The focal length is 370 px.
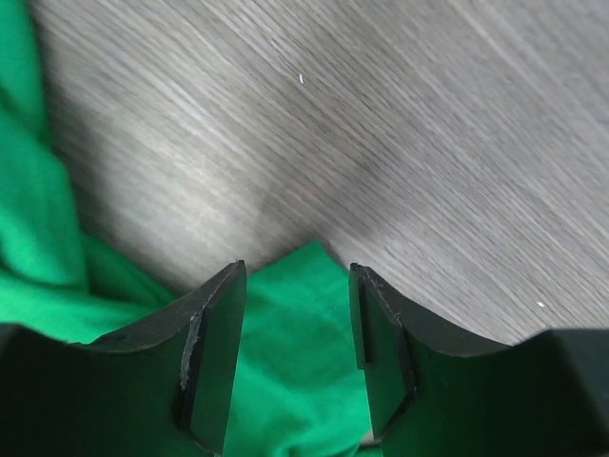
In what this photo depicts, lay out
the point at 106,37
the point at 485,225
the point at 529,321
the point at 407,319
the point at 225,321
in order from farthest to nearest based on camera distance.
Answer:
the point at 529,321 → the point at 485,225 → the point at 106,37 → the point at 225,321 → the point at 407,319

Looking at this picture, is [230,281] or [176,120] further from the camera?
[176,120]

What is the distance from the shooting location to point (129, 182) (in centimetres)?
16.0

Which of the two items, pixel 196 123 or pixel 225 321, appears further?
pixel 196 123

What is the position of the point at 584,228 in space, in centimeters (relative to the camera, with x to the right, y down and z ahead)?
(12.3, 0.0, 16.3)

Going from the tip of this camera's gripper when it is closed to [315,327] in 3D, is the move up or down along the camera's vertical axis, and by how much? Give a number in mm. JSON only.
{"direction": "down", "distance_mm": 29}

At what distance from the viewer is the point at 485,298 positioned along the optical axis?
18.0 cm

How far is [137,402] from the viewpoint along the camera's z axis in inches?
2.30

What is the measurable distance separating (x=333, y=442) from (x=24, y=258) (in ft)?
0.53

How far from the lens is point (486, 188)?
0.16 meters

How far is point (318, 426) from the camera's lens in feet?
0.58

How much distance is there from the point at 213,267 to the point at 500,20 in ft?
0.50

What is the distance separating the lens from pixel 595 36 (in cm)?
13.2

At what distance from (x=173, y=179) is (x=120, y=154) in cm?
2.4

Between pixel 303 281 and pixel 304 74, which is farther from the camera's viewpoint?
pixel 303 281

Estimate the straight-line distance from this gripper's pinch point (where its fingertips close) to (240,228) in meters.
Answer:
0.04

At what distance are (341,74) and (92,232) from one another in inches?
5.12

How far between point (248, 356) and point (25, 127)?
0.13 m

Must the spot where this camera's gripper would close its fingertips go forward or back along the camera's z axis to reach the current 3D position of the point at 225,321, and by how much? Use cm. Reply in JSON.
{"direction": "back", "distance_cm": 3.8}

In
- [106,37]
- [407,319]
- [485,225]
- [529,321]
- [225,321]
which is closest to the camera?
[407,319]

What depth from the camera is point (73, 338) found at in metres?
0.15

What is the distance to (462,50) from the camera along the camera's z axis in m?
0.14

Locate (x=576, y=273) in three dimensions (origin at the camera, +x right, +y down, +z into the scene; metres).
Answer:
(0.126, 0.021, 0.173)

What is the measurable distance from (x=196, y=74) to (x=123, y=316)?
0.339 ft

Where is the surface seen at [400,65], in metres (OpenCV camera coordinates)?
(0.035, -0.061, 0.138)

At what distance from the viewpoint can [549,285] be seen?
176 millimetres

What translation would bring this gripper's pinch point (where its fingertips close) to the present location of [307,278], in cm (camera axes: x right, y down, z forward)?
(0.4, 0.5, 2.1)
